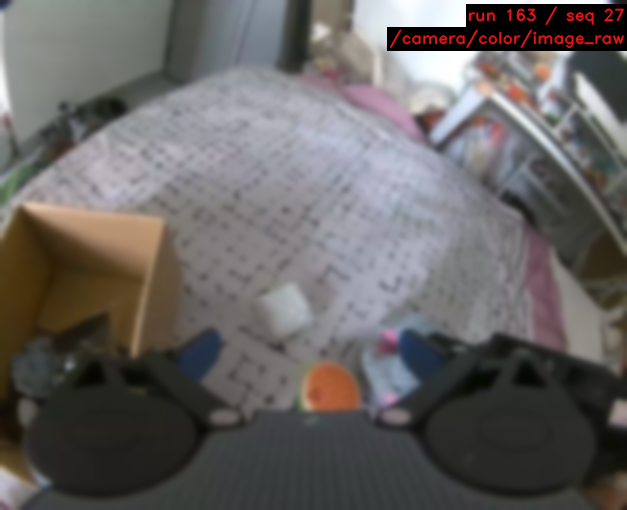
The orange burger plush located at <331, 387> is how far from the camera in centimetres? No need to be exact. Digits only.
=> 21
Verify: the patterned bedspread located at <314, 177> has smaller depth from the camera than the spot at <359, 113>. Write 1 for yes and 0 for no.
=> 1
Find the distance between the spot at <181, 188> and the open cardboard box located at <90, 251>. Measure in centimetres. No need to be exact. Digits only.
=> 15
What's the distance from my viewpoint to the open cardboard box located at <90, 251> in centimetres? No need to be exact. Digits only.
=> 20
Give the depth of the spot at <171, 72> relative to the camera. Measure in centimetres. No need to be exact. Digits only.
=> 122
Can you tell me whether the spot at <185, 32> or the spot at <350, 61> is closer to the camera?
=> spot at <350, 61>
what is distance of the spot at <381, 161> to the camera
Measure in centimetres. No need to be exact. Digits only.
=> 49
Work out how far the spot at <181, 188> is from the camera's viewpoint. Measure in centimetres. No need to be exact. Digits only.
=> 32
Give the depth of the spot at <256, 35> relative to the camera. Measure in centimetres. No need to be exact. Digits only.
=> 96
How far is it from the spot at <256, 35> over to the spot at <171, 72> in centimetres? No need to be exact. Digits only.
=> 60
